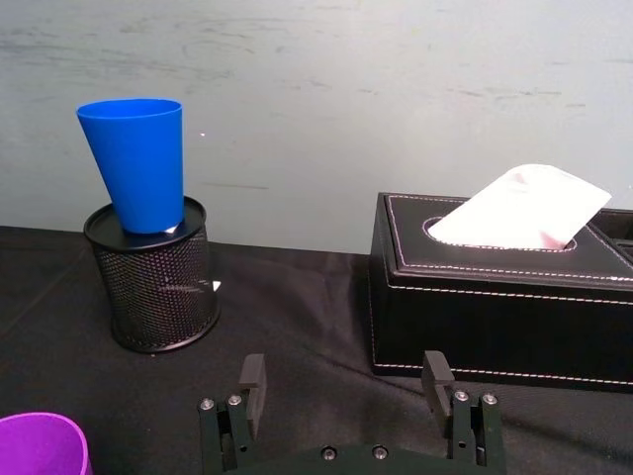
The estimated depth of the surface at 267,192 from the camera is 70 centimeters.
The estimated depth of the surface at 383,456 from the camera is 10 centimeters.
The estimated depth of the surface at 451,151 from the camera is 62 centimeters.
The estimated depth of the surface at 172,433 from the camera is 24 centimeters.
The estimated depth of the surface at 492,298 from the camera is 25 centimeters.
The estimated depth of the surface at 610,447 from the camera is 25 centimeters.
